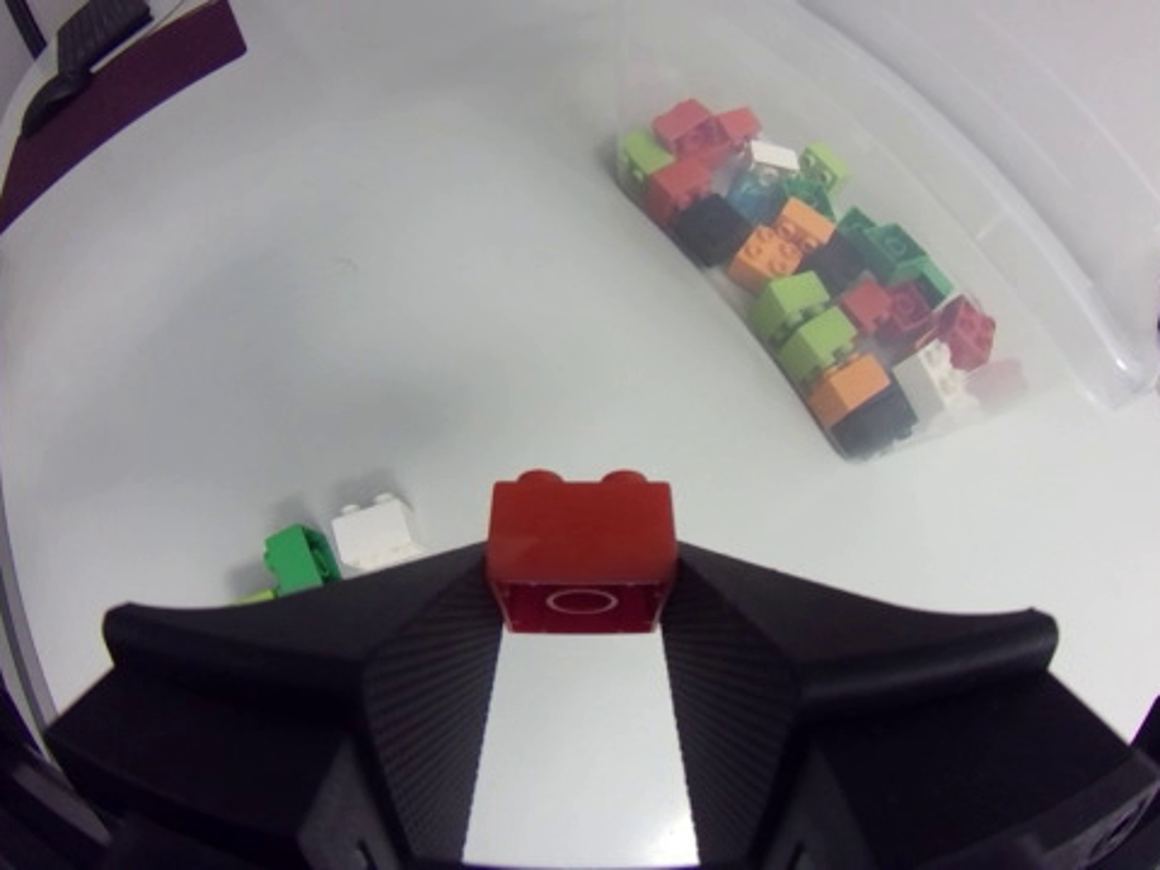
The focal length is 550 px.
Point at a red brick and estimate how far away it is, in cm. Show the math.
Location: (583, 552)
Endpoints: (486, 550), (677, 555)
Size in the image = √((677 - 486)² + (555 - 550)²) = 191 px
Actual size ≈ 3.2 cm
Depth = focal length × actual size / size in the image = 550 × 3.2 / 191 = 9.2 cm
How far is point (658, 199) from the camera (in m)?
0.29
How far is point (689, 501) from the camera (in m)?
0.26
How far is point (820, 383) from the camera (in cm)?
25.6
